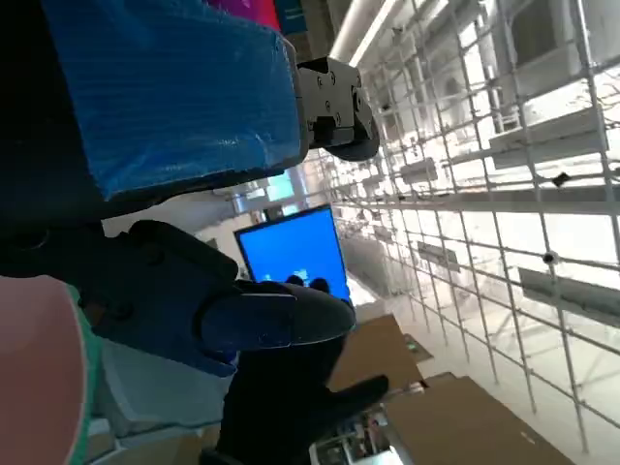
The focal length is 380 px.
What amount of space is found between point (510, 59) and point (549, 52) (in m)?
0.374

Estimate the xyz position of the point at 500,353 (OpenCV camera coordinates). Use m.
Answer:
(2.006, 1.238, 3.949)

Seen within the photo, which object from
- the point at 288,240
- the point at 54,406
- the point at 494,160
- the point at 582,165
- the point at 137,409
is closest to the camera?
the point at 54,406

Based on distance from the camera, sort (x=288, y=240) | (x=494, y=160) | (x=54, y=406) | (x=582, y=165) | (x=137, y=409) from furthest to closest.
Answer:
1. (x=494, y=160)
2. (x=582, y=165)
3. (x=288, y=240)
4. (x=137, y=409)
5. (x=54, y=406)

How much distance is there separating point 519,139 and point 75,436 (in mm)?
3572

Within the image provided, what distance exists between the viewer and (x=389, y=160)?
5351 mm

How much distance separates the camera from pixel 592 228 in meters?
2.725

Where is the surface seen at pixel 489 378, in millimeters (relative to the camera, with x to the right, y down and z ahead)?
(1913, 1516, 3987)

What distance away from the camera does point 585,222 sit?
276.7cm

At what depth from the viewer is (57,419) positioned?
11.46 inches

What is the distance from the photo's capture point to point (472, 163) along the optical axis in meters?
3.825

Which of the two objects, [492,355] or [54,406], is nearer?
[54,406]

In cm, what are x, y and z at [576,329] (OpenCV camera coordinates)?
(221.8, 78.5, 311.1)

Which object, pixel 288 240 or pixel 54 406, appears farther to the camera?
pixel 288 240

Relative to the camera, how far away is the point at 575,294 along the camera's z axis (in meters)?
3.032

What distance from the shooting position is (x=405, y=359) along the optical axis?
12.560ft

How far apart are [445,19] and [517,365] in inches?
136.79

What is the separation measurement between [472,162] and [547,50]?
1.291 meters

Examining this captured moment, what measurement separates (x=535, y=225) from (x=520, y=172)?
46.6cm

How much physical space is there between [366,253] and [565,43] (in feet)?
14.233

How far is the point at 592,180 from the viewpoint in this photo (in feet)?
8.481

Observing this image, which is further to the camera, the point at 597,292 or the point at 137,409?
the point at 597,292

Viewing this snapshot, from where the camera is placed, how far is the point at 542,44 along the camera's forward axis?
2680 mm
